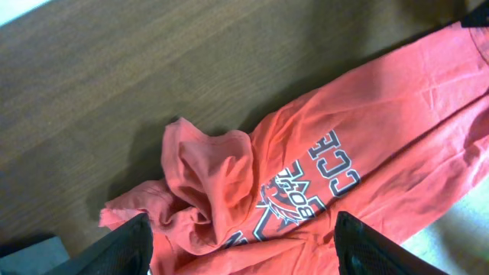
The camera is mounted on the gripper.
Distance, please: fingertips to the emblem at [286, 200]. (Unit: centimetres) 26.8 centimetres.
